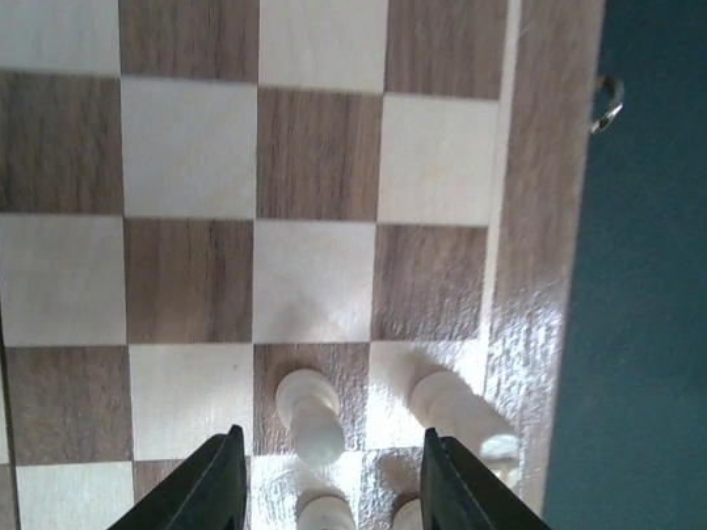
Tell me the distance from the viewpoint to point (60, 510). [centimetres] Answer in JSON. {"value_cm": 12.3}
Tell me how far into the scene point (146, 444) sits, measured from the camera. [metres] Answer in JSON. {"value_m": 0.125}
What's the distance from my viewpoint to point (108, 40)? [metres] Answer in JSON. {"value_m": 0.109}
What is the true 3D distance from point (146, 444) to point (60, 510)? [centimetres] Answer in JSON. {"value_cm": 2.8}
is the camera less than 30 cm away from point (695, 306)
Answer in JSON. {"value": true}
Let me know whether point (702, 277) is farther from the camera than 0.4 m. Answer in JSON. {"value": false}
